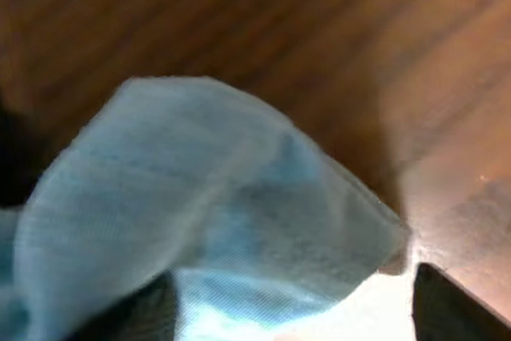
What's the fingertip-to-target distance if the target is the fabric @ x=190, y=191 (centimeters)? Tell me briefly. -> 3.3 centimeters, roughly.
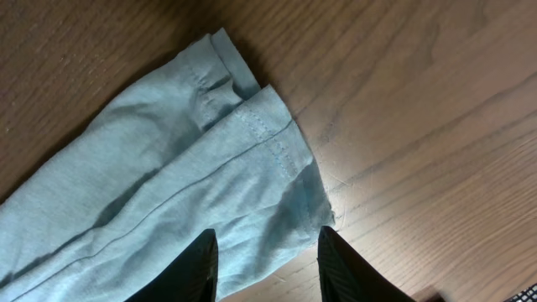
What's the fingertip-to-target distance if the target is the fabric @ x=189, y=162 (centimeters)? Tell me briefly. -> 8.7 centimeters, roughly.
